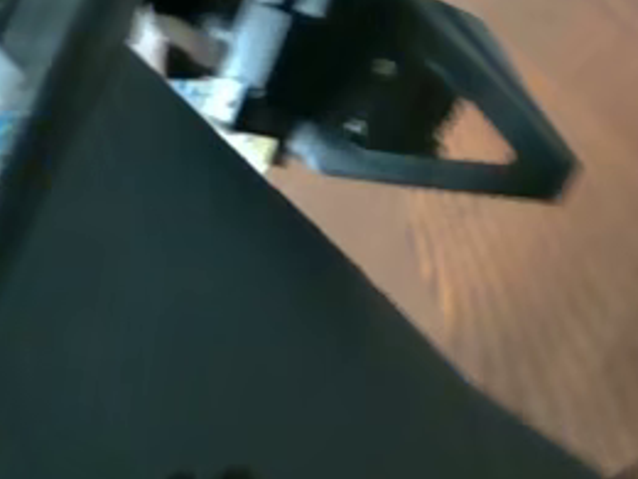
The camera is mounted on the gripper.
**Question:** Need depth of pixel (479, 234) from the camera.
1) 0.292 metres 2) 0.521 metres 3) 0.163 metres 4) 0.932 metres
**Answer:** 2

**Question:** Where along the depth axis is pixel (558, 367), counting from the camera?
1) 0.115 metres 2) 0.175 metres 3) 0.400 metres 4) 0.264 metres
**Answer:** 3

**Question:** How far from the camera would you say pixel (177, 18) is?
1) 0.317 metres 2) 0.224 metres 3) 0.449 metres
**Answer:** 1

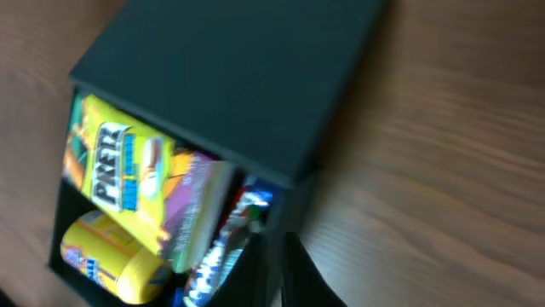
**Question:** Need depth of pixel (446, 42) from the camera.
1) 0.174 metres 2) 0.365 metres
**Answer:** 1

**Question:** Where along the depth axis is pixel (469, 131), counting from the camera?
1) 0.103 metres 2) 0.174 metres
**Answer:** 2

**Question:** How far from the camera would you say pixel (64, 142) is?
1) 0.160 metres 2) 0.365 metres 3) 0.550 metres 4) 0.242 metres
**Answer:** 2

